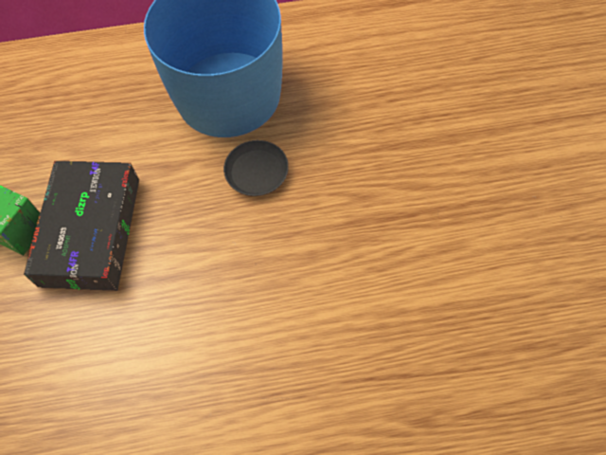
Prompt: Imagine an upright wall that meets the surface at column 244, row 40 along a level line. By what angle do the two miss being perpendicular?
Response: 83°

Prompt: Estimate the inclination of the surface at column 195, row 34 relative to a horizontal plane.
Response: 85°

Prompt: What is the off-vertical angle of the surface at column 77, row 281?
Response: 1°

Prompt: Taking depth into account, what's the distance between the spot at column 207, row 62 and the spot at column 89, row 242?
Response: 10 in

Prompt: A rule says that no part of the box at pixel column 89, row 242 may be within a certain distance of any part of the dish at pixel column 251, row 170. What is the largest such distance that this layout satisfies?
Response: 3 in

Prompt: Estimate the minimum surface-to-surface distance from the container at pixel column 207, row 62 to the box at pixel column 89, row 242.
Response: 3 in

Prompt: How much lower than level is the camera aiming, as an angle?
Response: 63°

